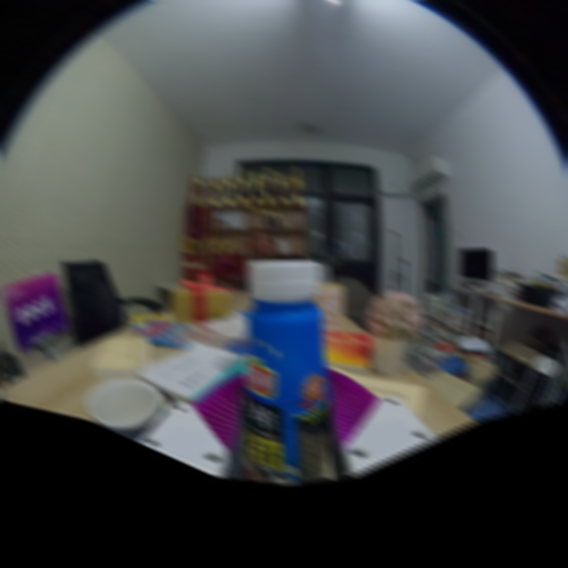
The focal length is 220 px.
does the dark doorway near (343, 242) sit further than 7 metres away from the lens Nope
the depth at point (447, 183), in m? 2.24 metres
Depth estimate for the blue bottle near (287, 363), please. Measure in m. 0.09 metres
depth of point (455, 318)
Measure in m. 1.64 metres
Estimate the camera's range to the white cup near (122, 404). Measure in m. 0.14 metres
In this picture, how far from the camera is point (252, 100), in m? 2.04 metres
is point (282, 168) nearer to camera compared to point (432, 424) Nope
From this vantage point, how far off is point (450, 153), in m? 1.94 metres
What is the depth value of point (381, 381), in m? 0.33 metres
